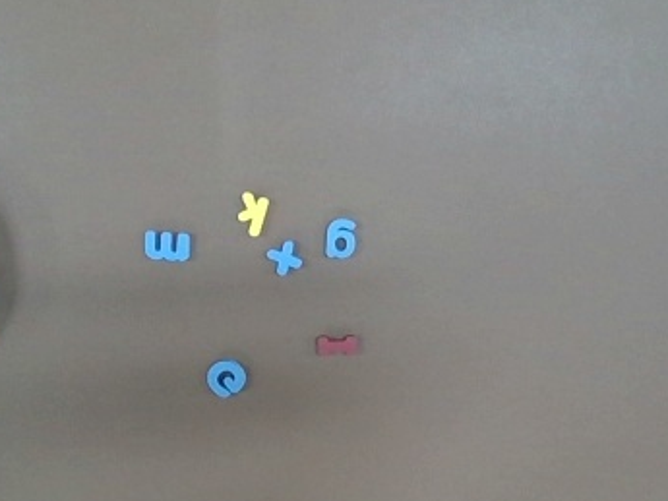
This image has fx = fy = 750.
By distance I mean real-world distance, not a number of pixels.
distance from pixel (399,405) to pixel (587,10) is roughly 358 millimeters
From the viewpoint of this photo, pixel (246,391) is 654 millimeters away.
From pixel (643,132) to pixel (246,391) it is 397 millimeters.
From where the picture was taken, pixel (184,385) is about 657 millimeters away.
